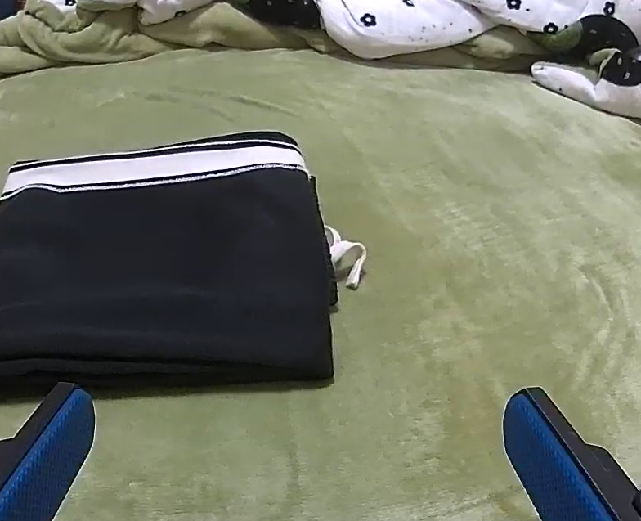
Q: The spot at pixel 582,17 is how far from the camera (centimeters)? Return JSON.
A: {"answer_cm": 71.1}
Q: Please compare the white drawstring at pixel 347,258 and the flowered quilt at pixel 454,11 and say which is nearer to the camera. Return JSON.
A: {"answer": "white drawstring"}
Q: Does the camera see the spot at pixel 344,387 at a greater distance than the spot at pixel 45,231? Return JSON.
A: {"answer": false}
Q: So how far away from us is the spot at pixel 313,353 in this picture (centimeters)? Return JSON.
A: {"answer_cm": 33.3}
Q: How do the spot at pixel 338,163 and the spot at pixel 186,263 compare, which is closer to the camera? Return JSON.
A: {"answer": "spot at pixel 186,263"}
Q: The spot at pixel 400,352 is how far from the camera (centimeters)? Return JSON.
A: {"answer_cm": 35.5}
